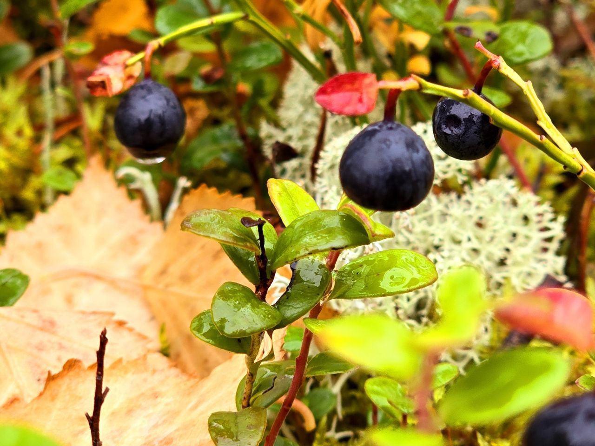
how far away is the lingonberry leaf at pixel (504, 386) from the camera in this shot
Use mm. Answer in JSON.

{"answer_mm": 68}

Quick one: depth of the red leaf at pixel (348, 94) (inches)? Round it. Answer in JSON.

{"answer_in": 3}

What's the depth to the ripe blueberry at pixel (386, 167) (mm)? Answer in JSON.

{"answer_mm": 82}

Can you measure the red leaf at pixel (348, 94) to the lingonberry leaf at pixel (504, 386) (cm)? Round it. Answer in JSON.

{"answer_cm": 3}

